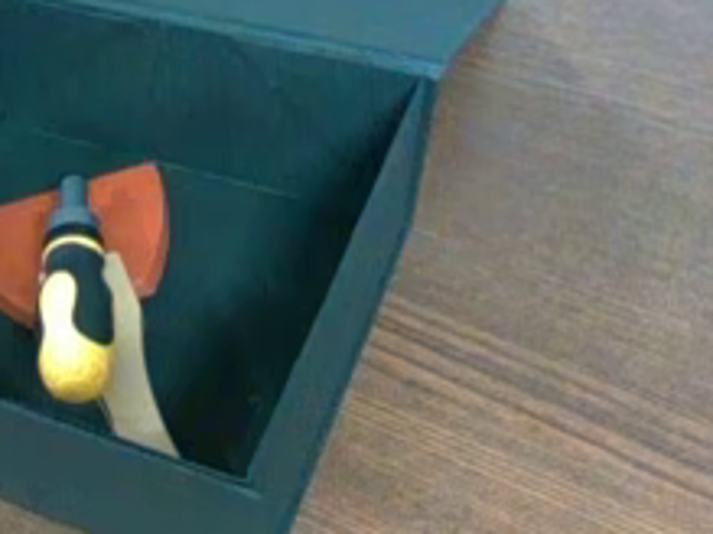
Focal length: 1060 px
(1) Say which is more distant from the camera: the point at x=662, y=125 or the point at x=177, y=317. Reply in plain English.
Solution: The point at x=662, y=125.
(2) Tell me the distance from the viewpoint to the point at x=284, y=242. Reply in plain English.
Solution: Estimated at 17.9 inches.
(3) At what distance from the camera does the point at x=372, y=86 appear? Reply in plain English.
Solution: About 16.2 inches from the camera.
